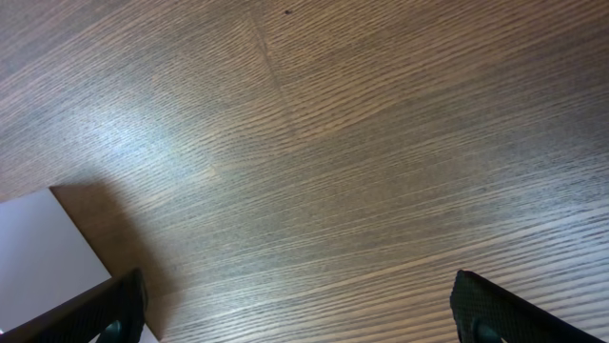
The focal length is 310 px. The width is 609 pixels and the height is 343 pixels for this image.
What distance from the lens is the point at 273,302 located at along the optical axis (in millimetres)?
279

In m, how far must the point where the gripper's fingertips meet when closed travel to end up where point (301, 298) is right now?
0.195

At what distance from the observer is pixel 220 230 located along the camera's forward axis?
26.9cm

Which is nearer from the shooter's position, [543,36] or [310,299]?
[543,36]

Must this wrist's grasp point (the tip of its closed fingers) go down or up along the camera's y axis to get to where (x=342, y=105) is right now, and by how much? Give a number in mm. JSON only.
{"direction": "up", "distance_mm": 82}

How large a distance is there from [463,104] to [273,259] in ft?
0.628

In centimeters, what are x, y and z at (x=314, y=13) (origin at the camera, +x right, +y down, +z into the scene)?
(0.9, -10.8, 21.2)

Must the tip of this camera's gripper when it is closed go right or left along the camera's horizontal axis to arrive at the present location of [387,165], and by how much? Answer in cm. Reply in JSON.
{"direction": "right", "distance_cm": 6.4}

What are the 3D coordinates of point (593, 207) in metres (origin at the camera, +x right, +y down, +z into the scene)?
(0.204, 0.026, 0.214)

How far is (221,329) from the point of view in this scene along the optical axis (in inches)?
11.72

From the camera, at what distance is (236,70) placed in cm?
23.1

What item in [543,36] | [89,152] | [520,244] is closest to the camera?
[543,36]

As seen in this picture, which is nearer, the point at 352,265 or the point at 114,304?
the point at 114,304

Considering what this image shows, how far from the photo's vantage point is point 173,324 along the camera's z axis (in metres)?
0.306

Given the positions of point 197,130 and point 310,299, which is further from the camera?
point 310,299

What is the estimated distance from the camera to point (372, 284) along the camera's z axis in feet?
0.846

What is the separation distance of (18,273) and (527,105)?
39.0 cm

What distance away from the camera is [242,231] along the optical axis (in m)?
0.265

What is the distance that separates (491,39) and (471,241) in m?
0.144

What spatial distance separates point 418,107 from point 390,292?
5.97 inches

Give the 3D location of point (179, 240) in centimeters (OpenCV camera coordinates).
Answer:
(-11.1, 6.3, 27.9)

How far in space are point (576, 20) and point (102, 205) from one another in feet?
1.267

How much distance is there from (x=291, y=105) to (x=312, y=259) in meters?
0.129

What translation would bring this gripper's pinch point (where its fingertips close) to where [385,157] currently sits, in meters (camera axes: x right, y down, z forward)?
(0.063, -0.044, 0.134)

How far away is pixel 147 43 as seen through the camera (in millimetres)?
237

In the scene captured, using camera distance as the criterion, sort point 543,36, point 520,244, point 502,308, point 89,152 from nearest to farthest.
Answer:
point 502,308 < point 543,36 < point 520,244 < point 89,152

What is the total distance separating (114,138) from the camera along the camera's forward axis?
0.263 metres
